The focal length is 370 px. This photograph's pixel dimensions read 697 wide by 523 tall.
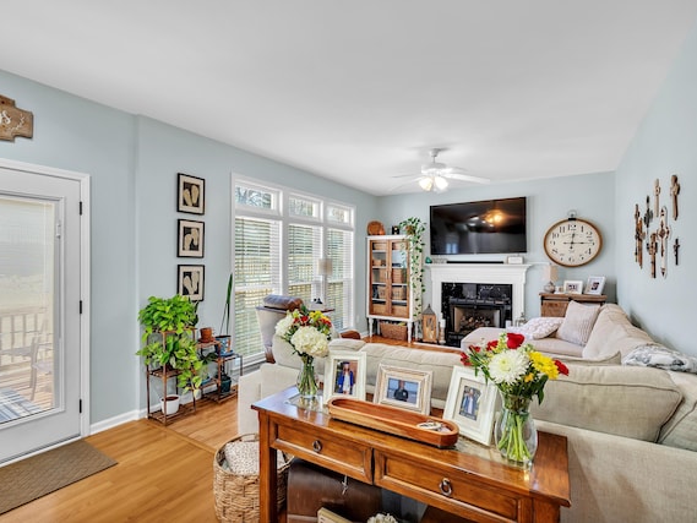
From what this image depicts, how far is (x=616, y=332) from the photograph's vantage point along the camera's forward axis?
281cm

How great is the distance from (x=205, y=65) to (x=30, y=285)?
6.66ft

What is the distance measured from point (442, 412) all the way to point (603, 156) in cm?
450

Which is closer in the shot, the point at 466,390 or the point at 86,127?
the point at 466,390

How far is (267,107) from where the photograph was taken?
3.08 meters

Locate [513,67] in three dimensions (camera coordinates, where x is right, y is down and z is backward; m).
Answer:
(1.10, -1.30, -2.50)

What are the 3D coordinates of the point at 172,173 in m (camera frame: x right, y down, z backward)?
(-1.73, -0.86, -3.49)

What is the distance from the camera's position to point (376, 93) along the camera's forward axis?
9.37 feet

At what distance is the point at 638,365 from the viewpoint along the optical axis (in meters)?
1.73

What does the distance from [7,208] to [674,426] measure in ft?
12.6

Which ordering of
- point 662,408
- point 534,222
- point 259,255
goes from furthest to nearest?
1. point 534,222
2. point 259,255
3. point 662,408

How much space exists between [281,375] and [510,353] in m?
1.41

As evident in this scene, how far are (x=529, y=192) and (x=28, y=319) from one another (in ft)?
20.9

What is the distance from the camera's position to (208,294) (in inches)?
152

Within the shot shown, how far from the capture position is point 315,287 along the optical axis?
18.6ft

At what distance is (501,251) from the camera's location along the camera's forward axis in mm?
6067

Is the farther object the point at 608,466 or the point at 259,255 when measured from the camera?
the point at 259,255

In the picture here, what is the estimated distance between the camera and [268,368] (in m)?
2.25

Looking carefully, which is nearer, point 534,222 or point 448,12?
point 448,12

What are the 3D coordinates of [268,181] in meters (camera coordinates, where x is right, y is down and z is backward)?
(-1.03, -1.03, -4.67)

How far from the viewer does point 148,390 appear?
3.23m

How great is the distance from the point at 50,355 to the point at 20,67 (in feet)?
6.78

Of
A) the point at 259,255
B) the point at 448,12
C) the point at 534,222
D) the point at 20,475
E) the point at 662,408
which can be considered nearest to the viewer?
the point at 662,408
